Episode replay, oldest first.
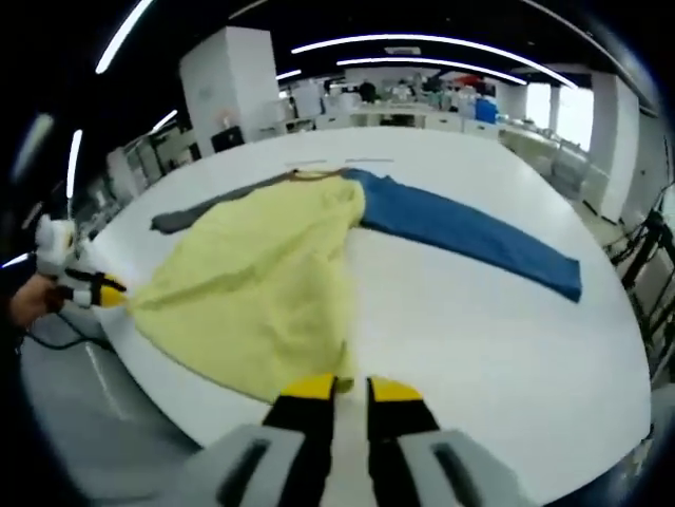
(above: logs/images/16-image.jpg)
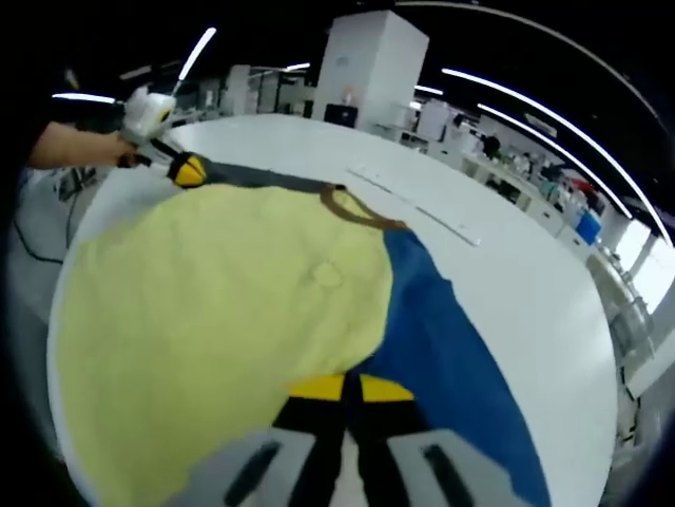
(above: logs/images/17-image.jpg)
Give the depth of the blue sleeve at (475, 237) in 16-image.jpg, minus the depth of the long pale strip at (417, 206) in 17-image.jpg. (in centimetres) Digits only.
-12.4
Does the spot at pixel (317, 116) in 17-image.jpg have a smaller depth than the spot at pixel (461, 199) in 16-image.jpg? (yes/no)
No
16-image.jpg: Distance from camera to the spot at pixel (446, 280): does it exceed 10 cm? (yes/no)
Yes
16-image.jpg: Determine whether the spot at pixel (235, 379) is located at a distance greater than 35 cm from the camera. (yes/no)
No
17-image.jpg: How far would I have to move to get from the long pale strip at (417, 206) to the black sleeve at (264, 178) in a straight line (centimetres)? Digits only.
26.1
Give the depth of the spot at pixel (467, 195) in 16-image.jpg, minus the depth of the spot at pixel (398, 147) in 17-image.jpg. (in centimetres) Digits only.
-49.3
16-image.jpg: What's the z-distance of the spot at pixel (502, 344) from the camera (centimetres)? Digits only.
13.9
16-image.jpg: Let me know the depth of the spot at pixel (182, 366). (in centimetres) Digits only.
15.9
